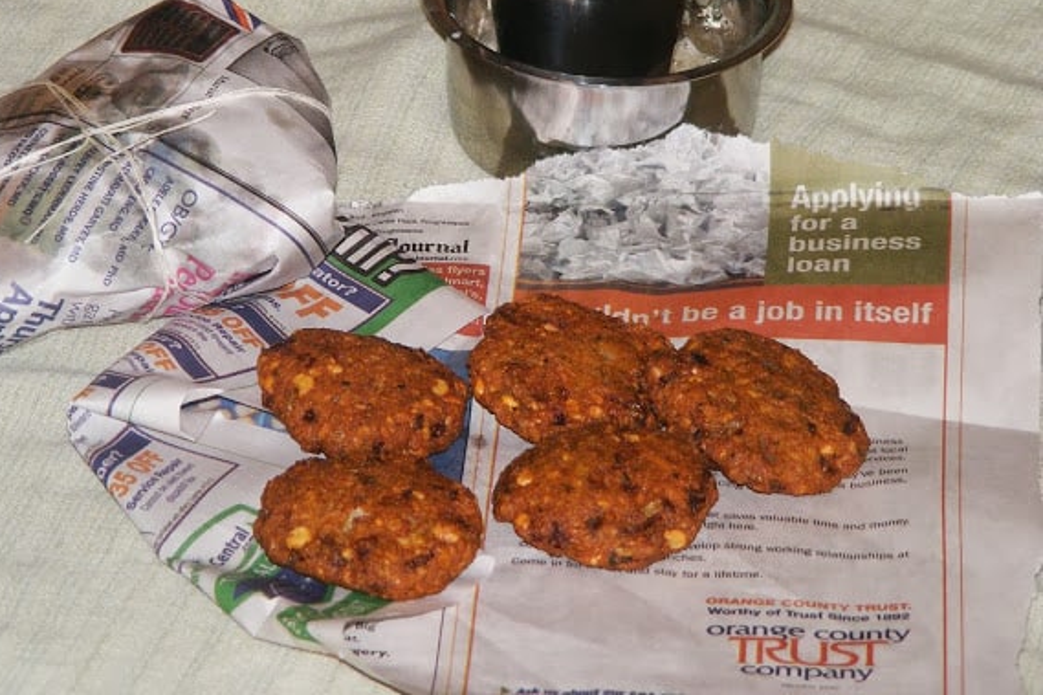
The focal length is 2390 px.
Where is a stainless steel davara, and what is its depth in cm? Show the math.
Position in the image: (587, 103)
Opposite edges: (448, 81), (778, 41)
Size in pixels = √((778 - 448)² + (81 - 41)²) = 332 px
True size ≈ 9.9 cm
Distance from the camera = focal length × true size / size in pixels = 2390 × 9.9 / 332 = 71.3 cm
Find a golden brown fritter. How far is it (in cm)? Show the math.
Position in the image: (371, 525)
Opposite edges: (259, 514), (481, 538)
Size in pixels = √((481 - 259)² + (538 - 514)²) = 223 px
True size ≈ 5.6 cm
Distance from the camera = focal length × true size / size in pixels = 2390 × 5.6 / 223 = 60.0 cm
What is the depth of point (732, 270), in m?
0.68
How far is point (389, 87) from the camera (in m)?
0.78
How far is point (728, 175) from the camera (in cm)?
69.7
